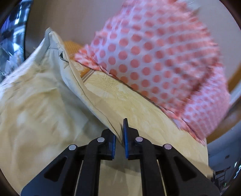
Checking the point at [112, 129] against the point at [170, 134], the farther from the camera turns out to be the point at [170, 134].
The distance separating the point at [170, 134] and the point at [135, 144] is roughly three hundred millimetres.
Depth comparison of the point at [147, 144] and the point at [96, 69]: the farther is the point at [96, 69].
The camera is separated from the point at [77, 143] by one hundred thirty-two millimetres.
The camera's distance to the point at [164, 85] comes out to three hundred millimetres.
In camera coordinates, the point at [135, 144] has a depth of seventy-three millimetres.
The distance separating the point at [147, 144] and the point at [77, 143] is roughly one hundred twenty millimetres.
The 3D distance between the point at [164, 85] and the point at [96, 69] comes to two hundred forty-two millimetres.
